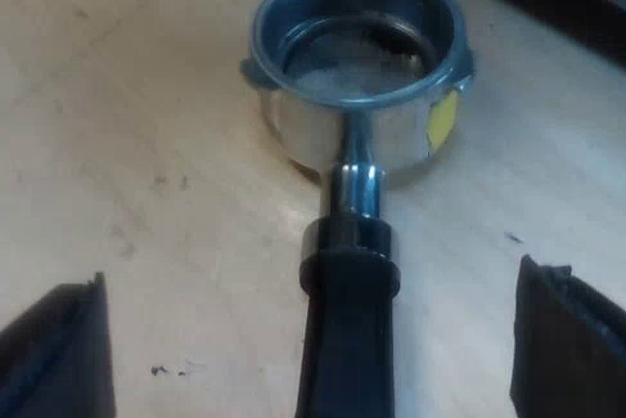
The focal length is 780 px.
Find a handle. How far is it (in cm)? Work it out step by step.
Pixel: (345, 413)
Opposite edges: (304, 358), (391, 359)
Span in the image = √((391 − 304)² + (359 − 358)²) = 87 px
Physical span ≈ 2.1 cm
Depth = focal length × physical span / span in the image = 780 × 2.1 / 87 = 18.8 cm
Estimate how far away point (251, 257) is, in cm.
22.3
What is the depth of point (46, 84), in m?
0.255
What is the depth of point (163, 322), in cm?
21.1
